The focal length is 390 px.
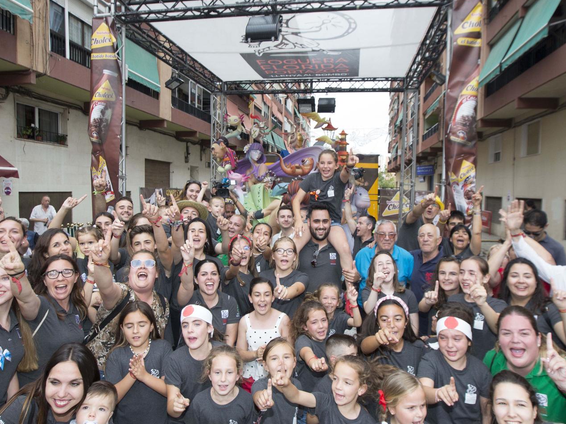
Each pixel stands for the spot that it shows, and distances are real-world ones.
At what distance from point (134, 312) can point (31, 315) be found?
662 mm

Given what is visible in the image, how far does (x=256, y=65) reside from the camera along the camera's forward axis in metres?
11.1

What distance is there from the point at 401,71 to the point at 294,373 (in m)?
10.7

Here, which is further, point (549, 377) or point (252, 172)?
point (252, 172)

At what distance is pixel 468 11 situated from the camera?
23.3ft

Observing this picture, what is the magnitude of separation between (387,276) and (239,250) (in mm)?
1431

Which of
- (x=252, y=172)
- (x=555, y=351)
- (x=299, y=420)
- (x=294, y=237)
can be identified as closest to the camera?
(x=555, y=351)

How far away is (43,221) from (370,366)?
8.73 metres

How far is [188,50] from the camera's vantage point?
1037cm

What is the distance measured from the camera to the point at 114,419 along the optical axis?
2.58m

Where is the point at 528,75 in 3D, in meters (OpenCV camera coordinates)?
(6.49, -3.62, 10.38)

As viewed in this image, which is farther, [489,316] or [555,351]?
[489,316]

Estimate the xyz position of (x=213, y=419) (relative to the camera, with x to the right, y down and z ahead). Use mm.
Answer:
(-447, 1333, 2483)

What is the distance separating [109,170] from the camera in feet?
27.0

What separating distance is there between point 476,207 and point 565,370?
4108 millimetres

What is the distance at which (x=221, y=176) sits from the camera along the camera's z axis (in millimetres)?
12137

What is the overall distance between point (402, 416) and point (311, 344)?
86cm

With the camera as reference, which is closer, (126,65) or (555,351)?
(555,351)

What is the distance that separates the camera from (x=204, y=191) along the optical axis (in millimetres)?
6542

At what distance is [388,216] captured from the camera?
12724mm

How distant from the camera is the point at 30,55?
30.2 ft

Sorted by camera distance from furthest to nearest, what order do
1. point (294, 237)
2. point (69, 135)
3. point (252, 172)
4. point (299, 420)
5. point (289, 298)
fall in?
point (69, 135) → point (252, 172) → point (294, 237) → point (289, 298) → point (299, 420)

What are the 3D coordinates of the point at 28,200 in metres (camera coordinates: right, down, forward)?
(-7.08, -0.32, 10.60)
